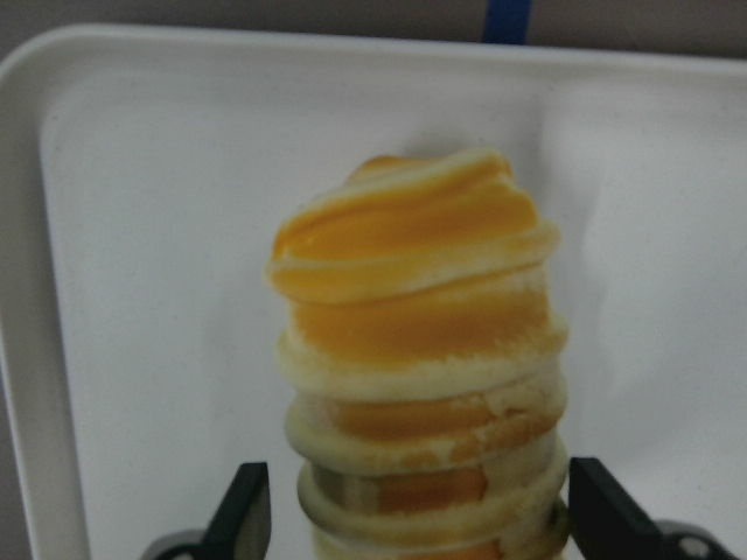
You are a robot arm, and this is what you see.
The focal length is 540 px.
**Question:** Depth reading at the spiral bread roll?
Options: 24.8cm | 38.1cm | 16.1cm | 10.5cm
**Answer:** 10.5cm

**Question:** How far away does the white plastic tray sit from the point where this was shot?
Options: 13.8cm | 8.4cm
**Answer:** 13.8cm

